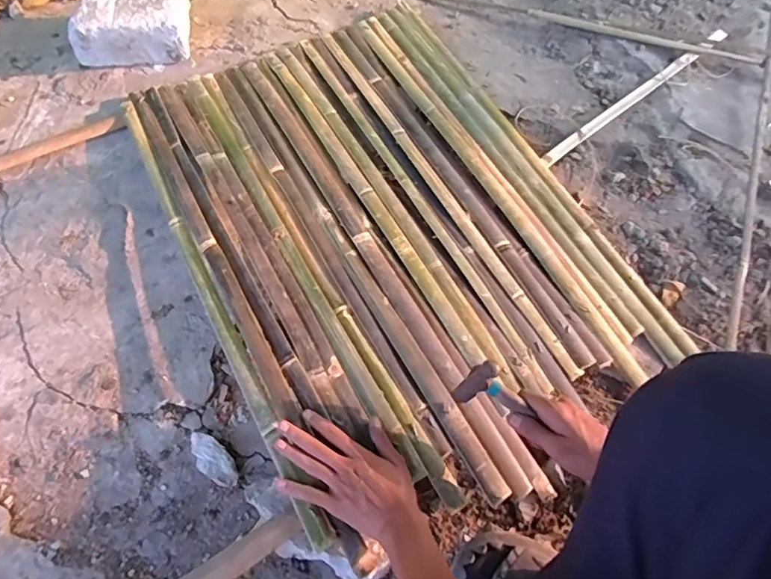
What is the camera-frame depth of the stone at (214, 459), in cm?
69.9
